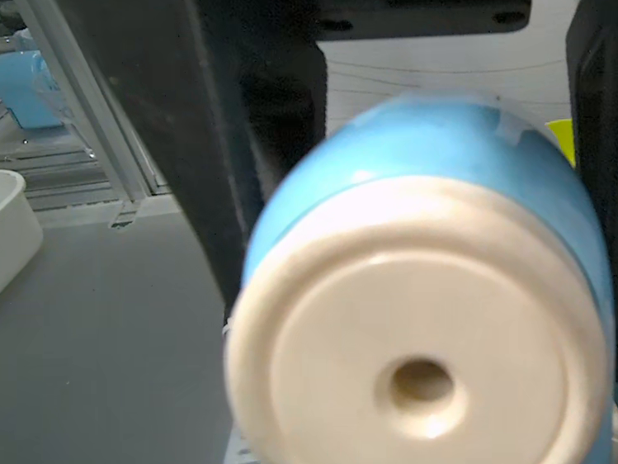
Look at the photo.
the blue sharpener near 471,287 depth value ... 5.7 centimeters
the spot at 72,415 depth value ... 49.6 centimeters
the spot at 184,173 depth value ... 10.0 centimeters
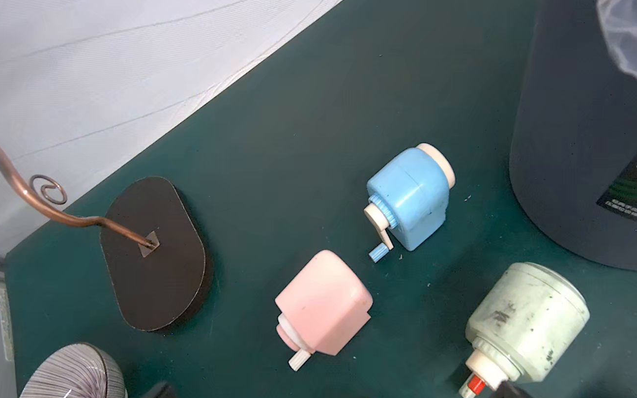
the light blue sharpener near 411,199 depth value ... 27.8 centimeters
the spot at 421,33 depth value ... 46.9 centimeters
the pink sharpener near 325,299 depth value ... 26.1 centimeters
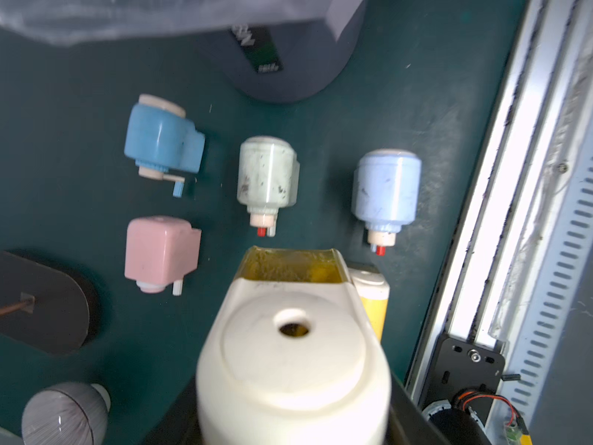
the pink sharpener near 161,249 depth value ... 26.9 centimeters
the sky-blue sharpener near 161,136 depth value ... 26.1 centimeters
the spot at 66,24 depth value ... 8.2 centimeters
